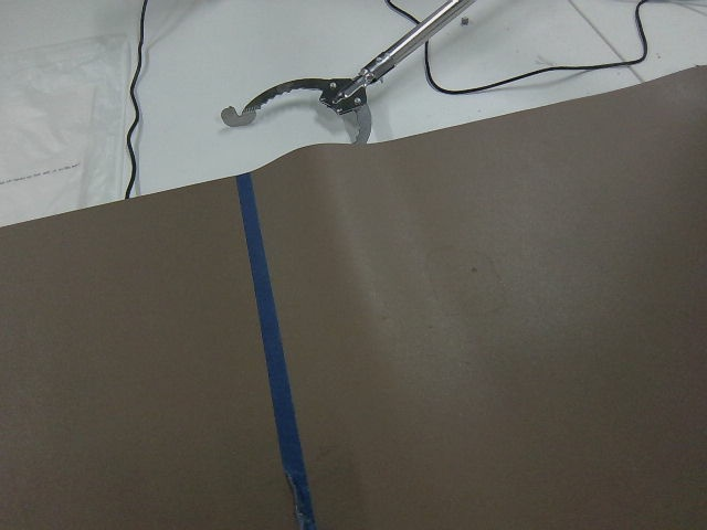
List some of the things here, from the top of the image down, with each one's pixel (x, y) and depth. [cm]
- metal filter wrench: [344, 96]; 52.1 cm
- clear plastic bag: [63, 106]; 57.0 cm
- blue tape strip: [292, 456]; 24.7 cm

